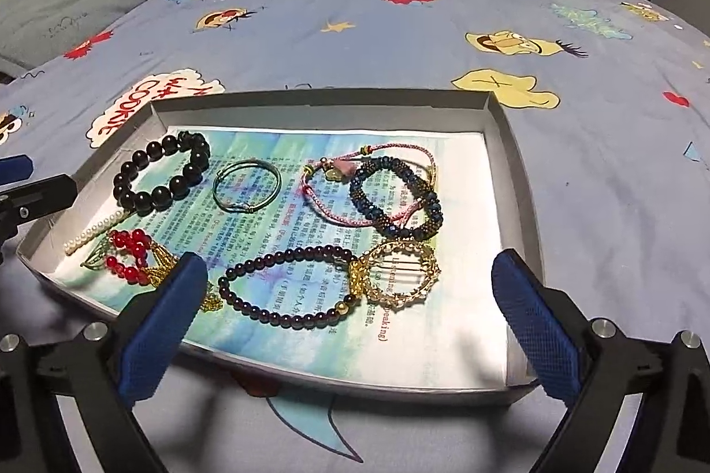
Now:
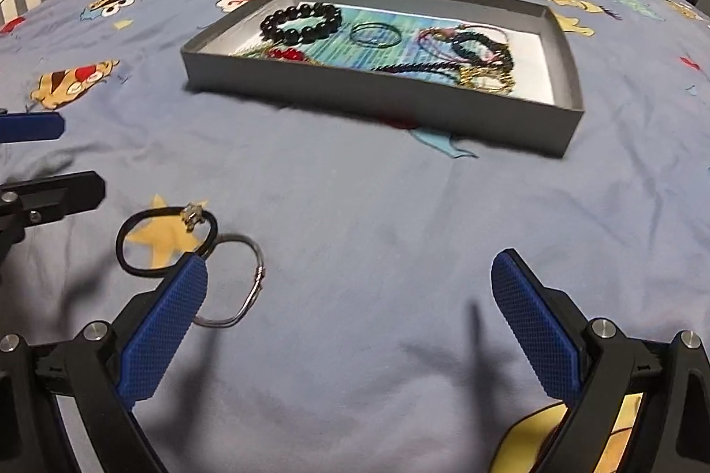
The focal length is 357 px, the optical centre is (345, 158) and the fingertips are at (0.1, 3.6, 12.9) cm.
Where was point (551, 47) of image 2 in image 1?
[500, 161]
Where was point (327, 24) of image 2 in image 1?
[187, 174]
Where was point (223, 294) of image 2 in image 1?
out of view
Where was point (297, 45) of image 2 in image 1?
[150, 217]
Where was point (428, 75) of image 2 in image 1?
[307, 272]
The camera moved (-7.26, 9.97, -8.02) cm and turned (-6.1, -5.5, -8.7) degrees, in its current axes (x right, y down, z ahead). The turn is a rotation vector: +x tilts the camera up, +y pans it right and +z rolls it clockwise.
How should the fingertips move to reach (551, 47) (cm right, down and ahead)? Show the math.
Same point in image 1: (500, 161)
Lens distortion: too large to triangulate
Estimated depth ≈ 26.8 cm
Right of the camera ≈ 18.5 cm
Down from the camera ≈ -9.9 cm
From the fingertips = (right, down, depth) − fingertips = (18.5, -9.9, 26.8) − (0.1, 3.6, 12.9) = (18.4, -13.5, 13.9) cm
Between the fingers? no
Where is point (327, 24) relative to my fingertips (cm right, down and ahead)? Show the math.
Same point in image 1: (187, 174)
Lens distortion: too large to triangulate
Estimated depth ≈ 32.1 cm
Right of the camera ≈ -1.7 cm
Down from the camera ≈ -12.7 cm
From the fingertips = (right, down, depth) − fingertips = (-1.7, -12.7, 32.1) − (0.1, 3.6, 12.9) = (-1.8, -16.3, 19.2) cm
Between the fingers? no
